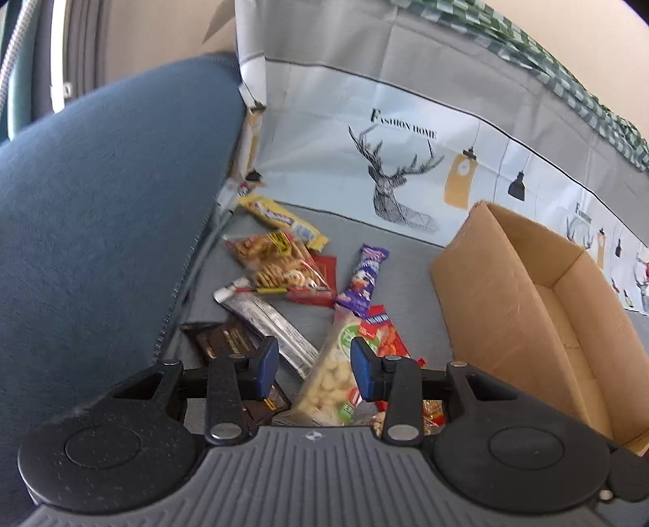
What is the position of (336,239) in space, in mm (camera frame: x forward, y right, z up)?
(396, 27, 42)

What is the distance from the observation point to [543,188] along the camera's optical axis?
0.55 m

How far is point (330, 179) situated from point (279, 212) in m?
0.17

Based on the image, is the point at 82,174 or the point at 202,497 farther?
the point at 82,174

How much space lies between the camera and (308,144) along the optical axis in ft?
1.57

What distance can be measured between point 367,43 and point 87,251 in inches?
20.75

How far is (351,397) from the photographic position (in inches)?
8.45

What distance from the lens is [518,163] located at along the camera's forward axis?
20.85 inches

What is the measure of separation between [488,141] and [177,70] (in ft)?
1.88

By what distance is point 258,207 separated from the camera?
0.36m

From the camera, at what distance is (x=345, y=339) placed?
0.811 feet

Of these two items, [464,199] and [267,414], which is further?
[464,199]

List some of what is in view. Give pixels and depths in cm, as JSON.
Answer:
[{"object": "dark brown chocolate pack", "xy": [223, 339], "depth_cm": 23.8}, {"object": "silver foil bar", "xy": [270, 320], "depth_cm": 26.7}, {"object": "purple wrapped bar", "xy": [363, 280], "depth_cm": 32.6}, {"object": "blue upholstered armrest", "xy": [102, 211], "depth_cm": 12.7}, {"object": "open brown cardboard box", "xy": [540, 308], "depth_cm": 21.5}, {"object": "red-orange snack packet", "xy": [381, 337], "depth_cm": 29.4}]

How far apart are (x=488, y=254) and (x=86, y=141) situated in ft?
1.25

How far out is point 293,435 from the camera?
60 millimetres

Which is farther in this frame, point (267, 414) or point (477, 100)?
point (477, 100)

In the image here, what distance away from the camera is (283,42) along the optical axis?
1.315 feet

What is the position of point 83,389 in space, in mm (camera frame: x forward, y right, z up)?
(93, -100, -51)
